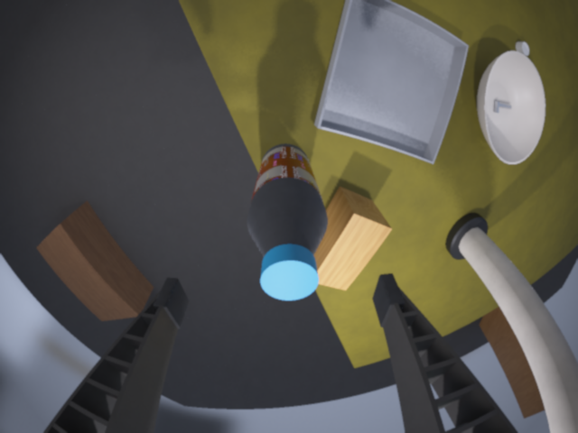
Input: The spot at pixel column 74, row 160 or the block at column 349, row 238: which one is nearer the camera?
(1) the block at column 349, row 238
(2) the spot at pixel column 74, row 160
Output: 1
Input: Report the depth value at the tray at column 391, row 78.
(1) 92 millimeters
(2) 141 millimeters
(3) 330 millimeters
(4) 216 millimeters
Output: 4
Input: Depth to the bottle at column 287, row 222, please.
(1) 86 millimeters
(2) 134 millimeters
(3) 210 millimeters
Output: 2
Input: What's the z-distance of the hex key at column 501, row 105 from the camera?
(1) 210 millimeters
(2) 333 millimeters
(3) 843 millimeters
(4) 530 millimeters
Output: 1
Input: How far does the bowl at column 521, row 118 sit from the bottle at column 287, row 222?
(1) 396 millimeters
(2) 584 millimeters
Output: 1
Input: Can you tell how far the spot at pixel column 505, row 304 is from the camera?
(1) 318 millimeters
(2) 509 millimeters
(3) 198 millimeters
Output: 3
